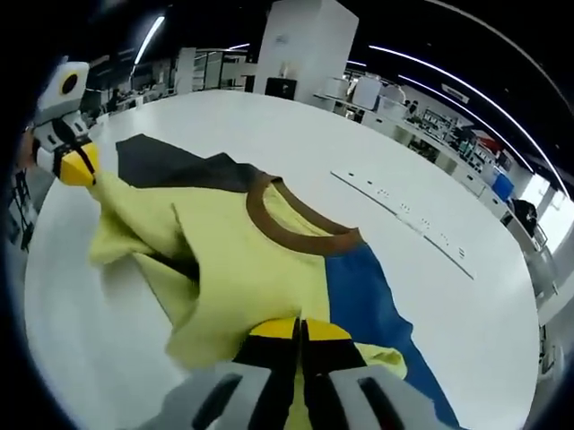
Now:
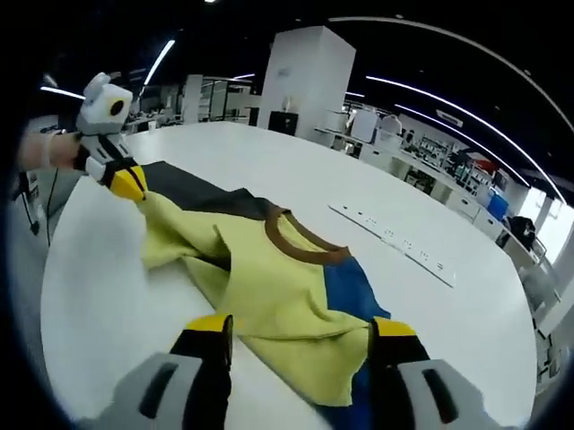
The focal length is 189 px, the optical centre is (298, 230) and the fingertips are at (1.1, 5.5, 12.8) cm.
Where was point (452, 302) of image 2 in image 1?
[473, 298]
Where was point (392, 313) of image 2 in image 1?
[413, 323]
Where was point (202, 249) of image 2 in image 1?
[153, 244]
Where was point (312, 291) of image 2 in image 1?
[308, 296]
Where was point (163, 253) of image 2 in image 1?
[109, 250]
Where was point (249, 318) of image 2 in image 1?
[217, 344]
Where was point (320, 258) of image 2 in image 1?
[321, 245]
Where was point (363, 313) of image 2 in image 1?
[377, 327]
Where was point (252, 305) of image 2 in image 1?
[224, 326]
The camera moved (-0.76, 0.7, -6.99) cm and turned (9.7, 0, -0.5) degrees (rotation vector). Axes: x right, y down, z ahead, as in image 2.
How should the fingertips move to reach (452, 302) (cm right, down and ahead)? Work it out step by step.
Same point in image 1: (473, 298)
Lens distortion: too large to triangulate
Depth ≈ 21.2 cm
Right of the camera ≈ 24.8 cm
Down from the camera ≈ 11.6 cm
Offset = (right, down, depth) − fingertips = (24.8, 11.6, 21.2) − (1.1, 5.5, 12.8) = (23.7, 6.1, 8.4) cm
If I closed now, would that point be between the fingertips? no
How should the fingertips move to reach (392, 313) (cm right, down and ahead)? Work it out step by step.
Same point in image 1: (413, 323)
Lens distortion: too large to triangulate
Depth ≈ 18.9 cm
Right of the camera ≈ 11.2 cm
Down from the camera ≈ 10.0 cm
Offset = (right, down, depth) − fingertips = (11.2, 10.0, 18.9) − (1.1, 5.5, 12.8) = (10.1, 4.5, 6.1) cm
If I closed now, would that point be between the fingertips? no
